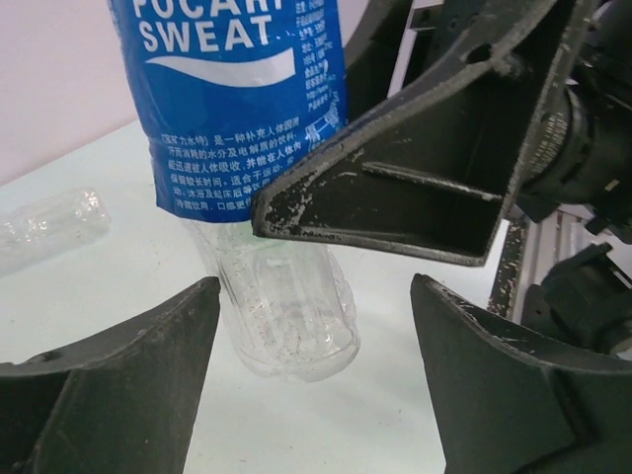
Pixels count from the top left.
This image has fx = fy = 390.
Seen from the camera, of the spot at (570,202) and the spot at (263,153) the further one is the spot at (570,202).
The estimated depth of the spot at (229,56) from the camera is 0.09 metres.
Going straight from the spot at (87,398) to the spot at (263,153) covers 0.07 metres.
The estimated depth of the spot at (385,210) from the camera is 0.12 metres.
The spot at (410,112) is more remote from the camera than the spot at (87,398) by 0.04 metres.
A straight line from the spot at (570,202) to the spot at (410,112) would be 0.15 metres long.
